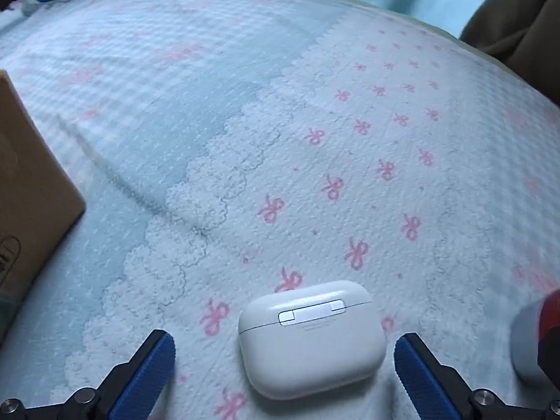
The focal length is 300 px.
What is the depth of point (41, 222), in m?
0.118
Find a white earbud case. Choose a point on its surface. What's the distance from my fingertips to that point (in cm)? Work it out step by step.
Where the fingertips would meet: pixel (285, 331), depth ≈ 13.1 cm
White earbud case: pixel (309, 339), depth ≈ 10.7 cm
Forward = object depth − fingertip depth = 10.7 − 13.1 = -2.4 cm
Right of the fingertips ≈ 0.9 cm
Down from the fingertips ≈ -0.3 cm
Straight-line distance = √(forward² + right² + down²) = √((-2.4)² + 0.9² + (-0.3)²) = 2.6 cm
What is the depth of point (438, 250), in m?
0.147
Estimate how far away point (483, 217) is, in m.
0.161
